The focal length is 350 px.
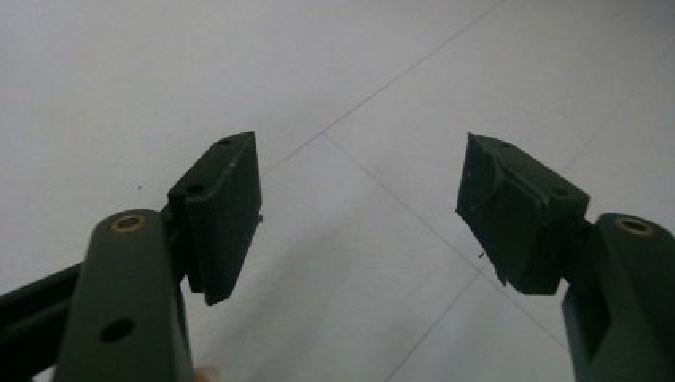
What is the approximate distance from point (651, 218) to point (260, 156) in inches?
6.96

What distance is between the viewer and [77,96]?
17.3 centimetres

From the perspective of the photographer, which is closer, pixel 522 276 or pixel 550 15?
pixel 522 276

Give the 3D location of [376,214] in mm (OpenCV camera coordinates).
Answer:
(17, 10, 148)

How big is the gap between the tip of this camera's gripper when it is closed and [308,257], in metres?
0.047

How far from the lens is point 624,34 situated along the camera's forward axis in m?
0.206

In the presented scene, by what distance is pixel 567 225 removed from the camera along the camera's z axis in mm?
75

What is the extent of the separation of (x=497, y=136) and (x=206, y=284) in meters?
0.148

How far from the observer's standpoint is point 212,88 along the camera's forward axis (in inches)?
7.04

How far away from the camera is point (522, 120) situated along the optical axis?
6.84 inches

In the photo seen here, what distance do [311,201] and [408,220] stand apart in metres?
0.042

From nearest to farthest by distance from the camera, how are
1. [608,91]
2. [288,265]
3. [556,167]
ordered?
[288,265] → [556,167] → [608,91]

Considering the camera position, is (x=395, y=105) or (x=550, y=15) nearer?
(x=395, y=105)

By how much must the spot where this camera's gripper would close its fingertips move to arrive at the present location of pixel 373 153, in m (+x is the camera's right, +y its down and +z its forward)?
(0.012, -0.013, 0.055)

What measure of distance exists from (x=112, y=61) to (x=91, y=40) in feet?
0.074

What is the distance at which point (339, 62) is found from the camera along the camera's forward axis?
0.625ft

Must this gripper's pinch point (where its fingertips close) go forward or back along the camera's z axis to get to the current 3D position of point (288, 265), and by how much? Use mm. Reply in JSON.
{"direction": "forward", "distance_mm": 29}

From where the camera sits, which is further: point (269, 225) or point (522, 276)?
point (269, 225)

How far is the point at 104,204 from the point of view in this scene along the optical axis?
146 mm

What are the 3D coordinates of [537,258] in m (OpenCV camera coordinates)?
(0.046, 0.015, 0.078)

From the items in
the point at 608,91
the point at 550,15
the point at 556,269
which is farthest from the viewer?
the point at 550,15

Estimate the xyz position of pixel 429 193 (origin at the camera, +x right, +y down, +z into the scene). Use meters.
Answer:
(0.041, 0.001, 0.154)

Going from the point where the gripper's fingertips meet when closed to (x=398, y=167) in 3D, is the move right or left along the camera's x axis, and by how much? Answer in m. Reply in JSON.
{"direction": "right", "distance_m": 0.023}

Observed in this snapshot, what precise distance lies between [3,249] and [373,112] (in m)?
0.167

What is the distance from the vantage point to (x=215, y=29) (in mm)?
200

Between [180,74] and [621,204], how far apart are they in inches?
8.82

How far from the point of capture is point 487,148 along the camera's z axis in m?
0.096
